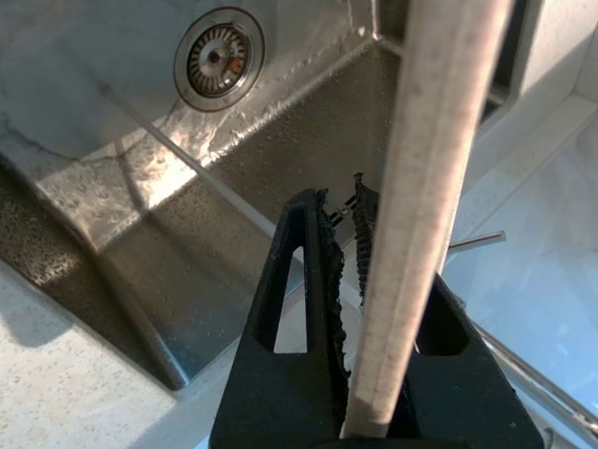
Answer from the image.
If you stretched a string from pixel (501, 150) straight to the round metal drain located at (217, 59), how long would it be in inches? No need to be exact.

Just about 15 inches.

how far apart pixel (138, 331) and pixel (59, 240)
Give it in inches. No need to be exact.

Around 5 inches.

